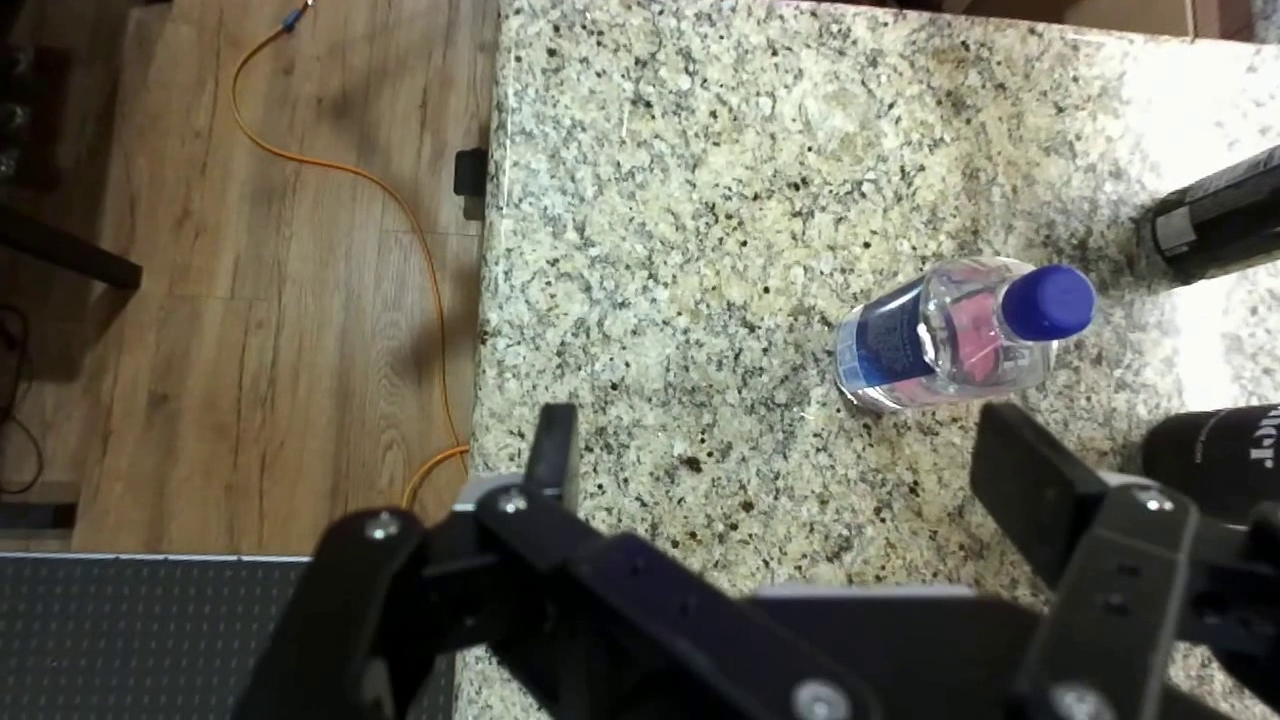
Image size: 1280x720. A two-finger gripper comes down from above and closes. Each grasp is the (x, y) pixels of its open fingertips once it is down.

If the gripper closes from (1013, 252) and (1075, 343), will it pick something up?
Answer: Yes

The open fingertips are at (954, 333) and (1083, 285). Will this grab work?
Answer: Yes

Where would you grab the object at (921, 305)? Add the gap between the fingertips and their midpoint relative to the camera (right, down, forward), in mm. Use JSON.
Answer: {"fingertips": [[992, 230], [1066, 390]], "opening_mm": 76, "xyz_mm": [166, -22, 317]}

